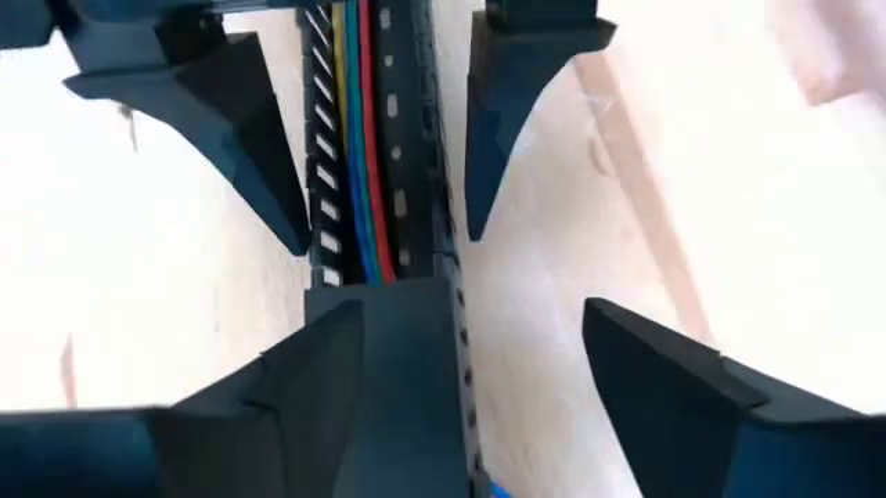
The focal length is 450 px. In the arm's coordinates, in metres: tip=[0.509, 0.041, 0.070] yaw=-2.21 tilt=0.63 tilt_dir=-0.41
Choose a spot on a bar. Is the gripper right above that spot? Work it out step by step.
Bar: pixel (414, 401)
Going straight down, the gripper lands at: (498, 340)
Gap right in the image ≈ -0.024 m
Gap up in the image ≈ -0.020 m
Image right, in the arm's axes = (cos(yaw), sin(yaw)) = (cos(-2.21), sin(-2.21)) = (-0.597, -0.803)
Image up, in the arm's axes = (-sin(yaw), cos(yaw)) = (0.803, -0.597)
Move = gap right × image right + gap up × image up = -0.024 × (-0.597, -0.803) + (-0.020) × (0.803, -0.597) = (-0.002, 0.031) m
Goal = tip + move = (0.509, 0.041) + (-0.002, 0.031) = (0.507, 0.072) m
Distance to move = √((-0.002)² + 0.031²) = 0.031 m
Lined up (within 0.02 m)? 0.031 ≥ 0.02, so no
